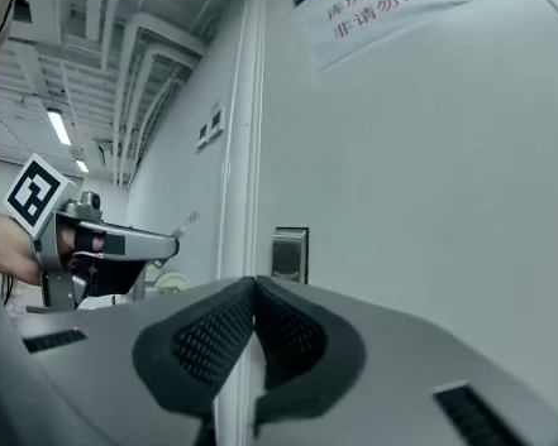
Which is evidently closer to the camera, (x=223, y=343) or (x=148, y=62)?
(x=223, y=343)

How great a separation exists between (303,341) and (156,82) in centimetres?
227.7

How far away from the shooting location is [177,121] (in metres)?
1.02

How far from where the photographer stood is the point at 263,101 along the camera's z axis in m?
0.40

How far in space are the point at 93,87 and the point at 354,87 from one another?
265.7cm

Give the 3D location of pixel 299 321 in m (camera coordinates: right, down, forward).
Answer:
(0.008, 0.039, 0.075)

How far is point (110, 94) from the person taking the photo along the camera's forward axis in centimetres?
136.1

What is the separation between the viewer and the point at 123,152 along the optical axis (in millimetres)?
2250

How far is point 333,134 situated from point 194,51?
121.1 centimetres

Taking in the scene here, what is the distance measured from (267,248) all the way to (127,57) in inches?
60.74

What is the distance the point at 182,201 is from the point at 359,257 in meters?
0.72

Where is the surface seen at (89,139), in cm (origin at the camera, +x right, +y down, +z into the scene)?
(-323.5, -128.5, 213.1)

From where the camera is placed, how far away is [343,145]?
264 mm

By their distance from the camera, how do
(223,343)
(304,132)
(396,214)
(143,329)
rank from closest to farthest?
(143,329), (223,343), (396,214), (304,132)

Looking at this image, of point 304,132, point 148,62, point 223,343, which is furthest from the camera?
point 148,62

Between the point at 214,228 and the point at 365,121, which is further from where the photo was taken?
the point at 214,228

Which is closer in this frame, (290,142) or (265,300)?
(265,300)

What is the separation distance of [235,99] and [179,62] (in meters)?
1.00

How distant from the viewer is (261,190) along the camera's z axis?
39.1cm

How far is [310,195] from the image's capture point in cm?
30.5

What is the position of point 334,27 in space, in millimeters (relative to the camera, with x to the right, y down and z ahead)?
(124, -371, 252)

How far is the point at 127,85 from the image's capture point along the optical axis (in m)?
1.08

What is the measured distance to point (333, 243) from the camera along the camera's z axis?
0.28 metres
